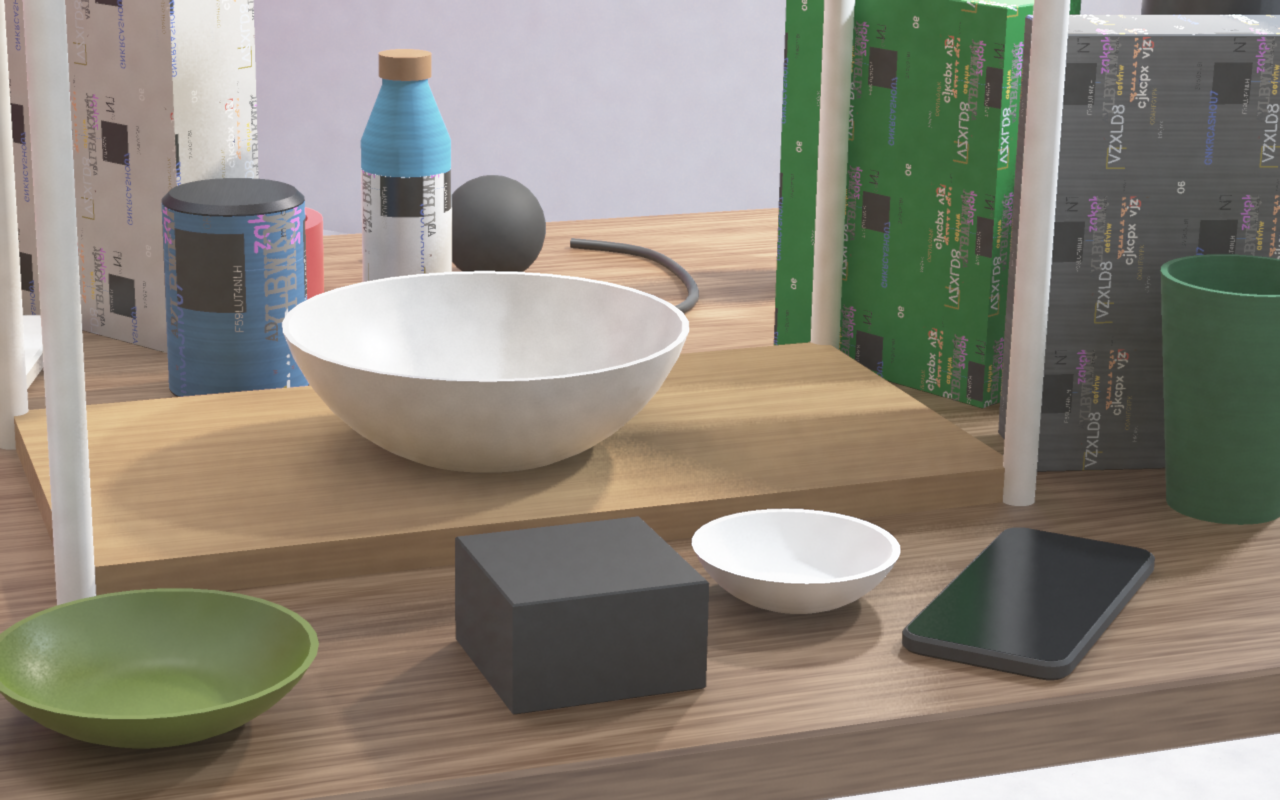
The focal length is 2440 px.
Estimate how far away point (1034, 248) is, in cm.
112.3
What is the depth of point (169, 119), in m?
1.330
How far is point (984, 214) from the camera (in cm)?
127.8
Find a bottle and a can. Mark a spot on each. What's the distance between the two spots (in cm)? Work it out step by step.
Bottle: at (405, 173), depth ≈ 137.6 cm
Can: at (232, 284), depth ≈ 125.4 cm
Offset across the image ≈ 10.3 cm
Depth offset = 137.6 − 125.4 = 12.2 cm
Distance = √(offset across the image² + depth offset²) = √(10.3² + 12.2²) = 16.0 cm
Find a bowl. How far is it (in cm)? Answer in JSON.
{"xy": [485, 346], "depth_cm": 124.5}
